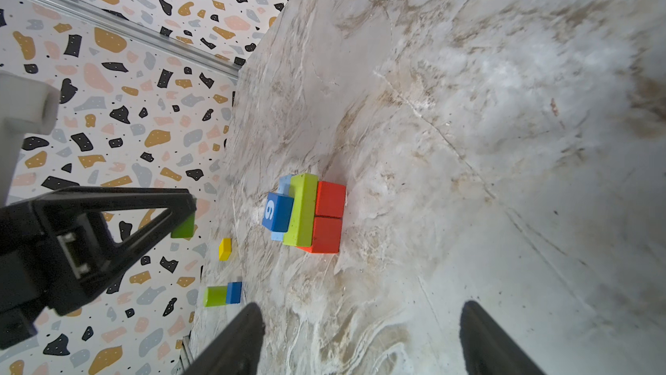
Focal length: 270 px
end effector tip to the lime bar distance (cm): 15
